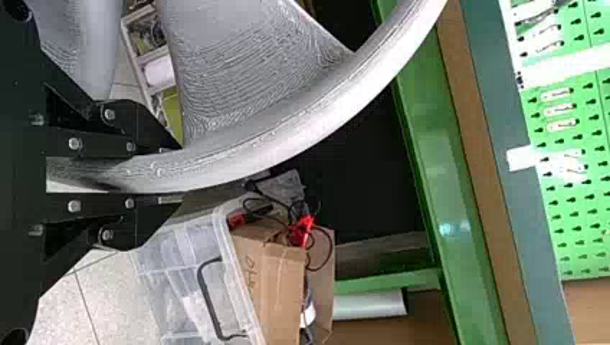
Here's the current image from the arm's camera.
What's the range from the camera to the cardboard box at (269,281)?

71.8 cm, roughly.

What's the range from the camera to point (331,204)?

127.2 cm, roughly.

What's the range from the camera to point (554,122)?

98.8 cm, roughly.

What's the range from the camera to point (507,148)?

27.4 cm, roughly.

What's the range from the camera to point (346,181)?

124.2 cm, roughly.

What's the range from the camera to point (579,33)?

93.8 cm, roughly.

